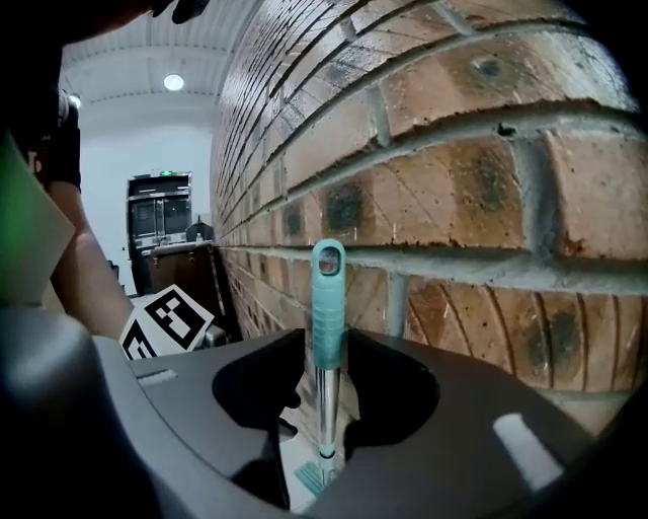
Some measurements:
between the teal grip seen at x=327, y=303 and the brick wall seen at x=456, y=204 which is further from camera -> The teal grip
How far from the camera would you say the surface at x=236, y=276 is (millimetres)? No need to be exact. -> 548 mm
The surface at x=191, y=183 — depth (millimetres)? No need to be exact. -> 3158 mm
Guess how far the surface at x=295, y=315 is from the lens. (Unit: millimetres) No need to be exact. -> 184 mm
Can you tell how far the surface at x=233, y=170 is from the camera (millimetres)? No need to be exact. -> 405 mm
checking depth order, the surface at x=245, y=193 or the surface at x=209, y=203 nearer the camera? -> The surface at x=245, y=193
What is the depth value of the surface at x=262, y=281 (millimetres)? No need to be exact. -> 269 mm
